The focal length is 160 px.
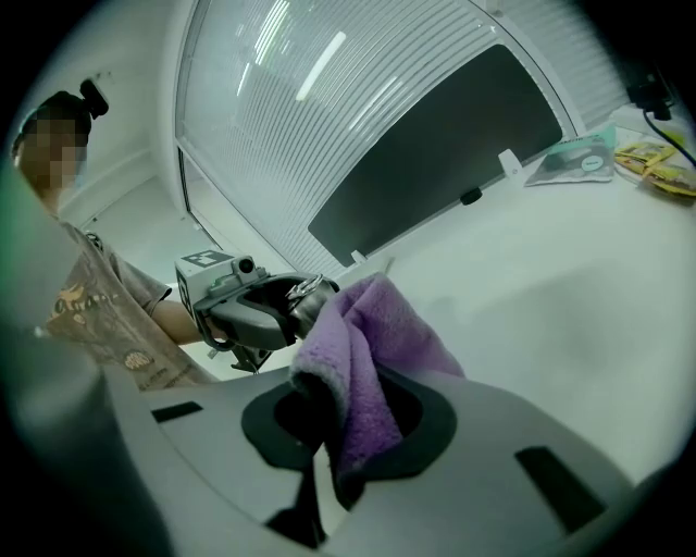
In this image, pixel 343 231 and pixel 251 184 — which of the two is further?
pixel 251 184

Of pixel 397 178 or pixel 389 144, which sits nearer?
pixel 389 144

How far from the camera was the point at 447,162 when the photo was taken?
1.014 feet

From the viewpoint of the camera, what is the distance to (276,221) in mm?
772

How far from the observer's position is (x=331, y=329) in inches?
3.37

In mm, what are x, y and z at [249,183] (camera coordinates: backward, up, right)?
(-679, 464, -510)

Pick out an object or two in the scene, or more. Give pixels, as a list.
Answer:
- purple fleecy cloth [371,337]

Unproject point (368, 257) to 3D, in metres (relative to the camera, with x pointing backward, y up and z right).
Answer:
(-0.615, 0.072, 0.060)

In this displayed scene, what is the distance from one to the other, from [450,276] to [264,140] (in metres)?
0.78

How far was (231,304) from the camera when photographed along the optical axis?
5.09 inches

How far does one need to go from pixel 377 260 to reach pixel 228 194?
38.77 inches

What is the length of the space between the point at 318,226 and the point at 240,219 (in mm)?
619

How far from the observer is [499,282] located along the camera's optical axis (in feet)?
0.49

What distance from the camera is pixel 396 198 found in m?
0.43

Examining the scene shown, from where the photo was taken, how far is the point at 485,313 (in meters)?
0.14

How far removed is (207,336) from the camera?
134 millimetres

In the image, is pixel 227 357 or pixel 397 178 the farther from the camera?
pixel 227 357

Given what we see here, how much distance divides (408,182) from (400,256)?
19.6 centimetres
